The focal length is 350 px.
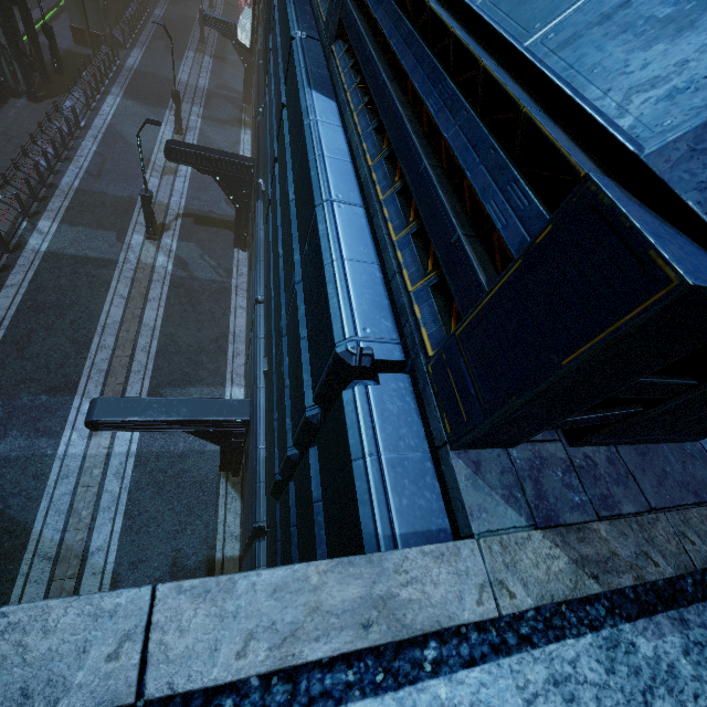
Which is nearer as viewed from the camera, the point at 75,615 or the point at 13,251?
the point at 75,615

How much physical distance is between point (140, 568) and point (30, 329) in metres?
9.88

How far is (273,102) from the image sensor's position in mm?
8250

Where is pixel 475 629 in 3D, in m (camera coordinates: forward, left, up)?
(1.38, -0.48, -1.07)

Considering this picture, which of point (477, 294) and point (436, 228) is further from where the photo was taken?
point (436, 228)

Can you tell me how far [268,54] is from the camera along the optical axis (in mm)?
10555

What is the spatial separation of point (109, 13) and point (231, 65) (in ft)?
34.4

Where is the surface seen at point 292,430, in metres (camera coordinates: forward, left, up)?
(3.54, 0.61, -0.77)

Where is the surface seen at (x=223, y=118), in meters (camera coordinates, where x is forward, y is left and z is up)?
(26.72, 9.81, 17.74)

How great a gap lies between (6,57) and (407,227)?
98.3 feet

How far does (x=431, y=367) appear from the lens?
6.52ft

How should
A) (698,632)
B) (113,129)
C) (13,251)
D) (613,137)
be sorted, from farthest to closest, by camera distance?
(113,129) → (13,251) → (698,632) → (613,137)

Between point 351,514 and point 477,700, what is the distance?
829 mm

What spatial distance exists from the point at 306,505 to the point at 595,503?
1.93 meters

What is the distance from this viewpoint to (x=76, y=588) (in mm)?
9867

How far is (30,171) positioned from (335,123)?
21312mm

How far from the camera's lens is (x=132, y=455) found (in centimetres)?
1211

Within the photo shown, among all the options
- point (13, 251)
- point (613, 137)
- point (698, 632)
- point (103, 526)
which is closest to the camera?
point (613, 137)

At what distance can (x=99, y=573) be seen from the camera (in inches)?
400

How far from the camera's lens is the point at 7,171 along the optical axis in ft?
57.2

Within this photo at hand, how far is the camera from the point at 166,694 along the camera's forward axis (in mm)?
1001

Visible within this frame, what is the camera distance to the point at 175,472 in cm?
1223

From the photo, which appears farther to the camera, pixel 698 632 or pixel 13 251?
pixel 13 251
